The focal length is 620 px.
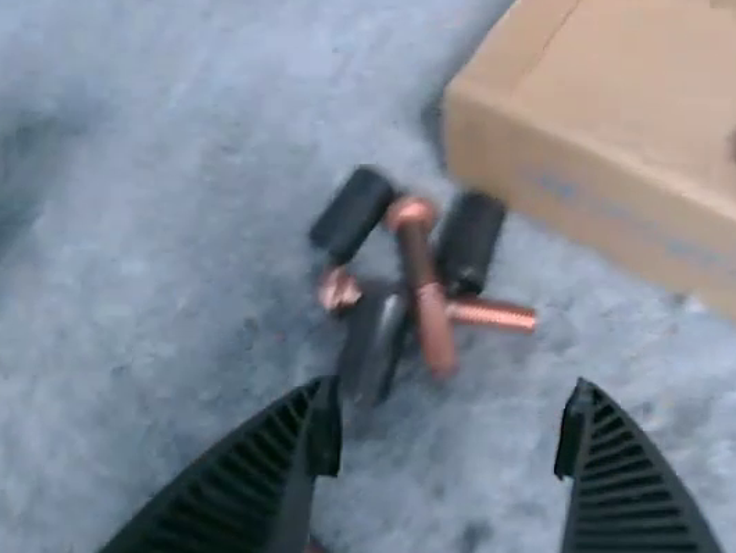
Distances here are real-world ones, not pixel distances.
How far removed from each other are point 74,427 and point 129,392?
2.0 cm

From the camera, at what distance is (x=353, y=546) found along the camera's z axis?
0.604 feet

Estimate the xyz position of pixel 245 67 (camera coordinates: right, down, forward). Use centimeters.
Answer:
(-5.5, -9.3, 28.2)

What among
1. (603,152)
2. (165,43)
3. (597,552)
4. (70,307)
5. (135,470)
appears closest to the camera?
(597,552)

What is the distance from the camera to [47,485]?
0.201m

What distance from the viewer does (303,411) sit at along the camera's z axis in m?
0.117

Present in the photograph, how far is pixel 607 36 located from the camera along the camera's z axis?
0.270m

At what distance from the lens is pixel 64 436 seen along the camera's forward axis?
208mm

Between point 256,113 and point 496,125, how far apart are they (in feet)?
0.377

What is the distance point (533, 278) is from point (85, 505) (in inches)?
6.42

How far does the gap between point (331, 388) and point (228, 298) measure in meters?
0.114

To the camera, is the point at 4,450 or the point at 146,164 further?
the point at 146,164

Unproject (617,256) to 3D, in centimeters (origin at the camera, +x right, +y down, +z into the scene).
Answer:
(8.7, -0.7, 21.5)

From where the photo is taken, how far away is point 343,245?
0.715ft

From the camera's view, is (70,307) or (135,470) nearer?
(135,470)

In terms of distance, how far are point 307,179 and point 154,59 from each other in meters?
0.103

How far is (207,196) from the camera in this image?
9.81 inches

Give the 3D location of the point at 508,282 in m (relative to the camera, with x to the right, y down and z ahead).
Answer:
(0.050, 0.002, 0.220)

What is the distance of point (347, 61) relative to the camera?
279 mm

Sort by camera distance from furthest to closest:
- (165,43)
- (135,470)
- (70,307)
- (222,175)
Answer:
(165,43) → (222,175) → (70,307) → (135,470)

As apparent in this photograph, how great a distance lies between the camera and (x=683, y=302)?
209mm

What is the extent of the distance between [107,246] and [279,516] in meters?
0.178

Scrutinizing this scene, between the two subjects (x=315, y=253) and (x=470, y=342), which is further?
(x=315, y=253)
